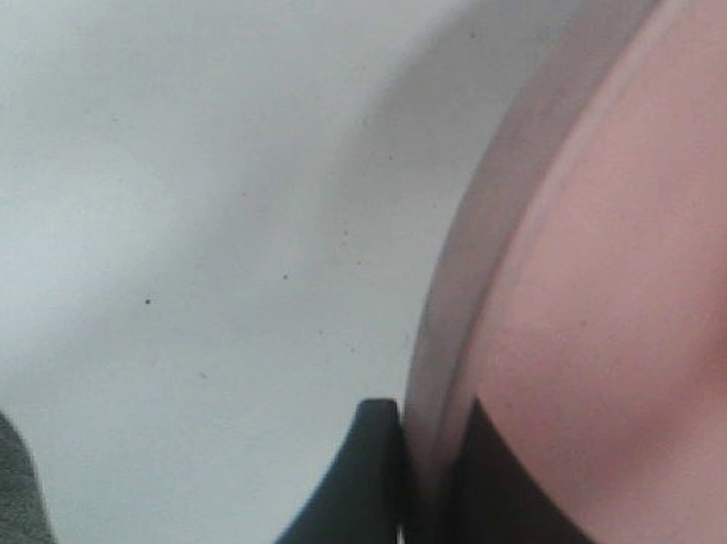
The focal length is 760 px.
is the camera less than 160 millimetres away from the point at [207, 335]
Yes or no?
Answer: no
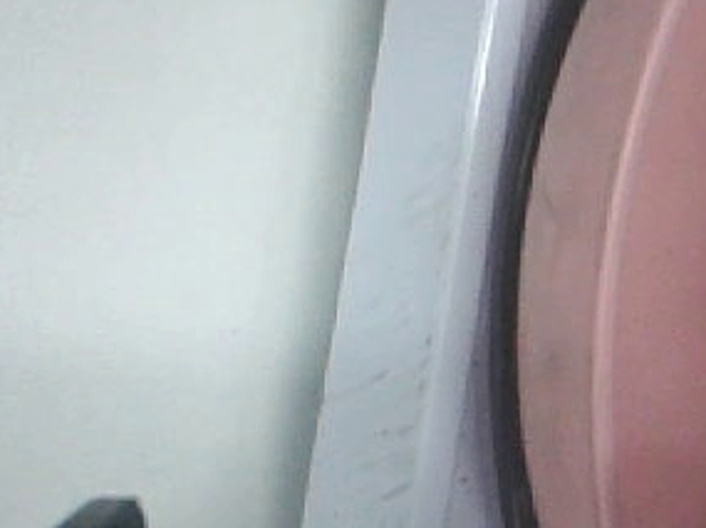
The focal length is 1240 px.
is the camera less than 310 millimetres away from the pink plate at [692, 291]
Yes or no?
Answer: yes
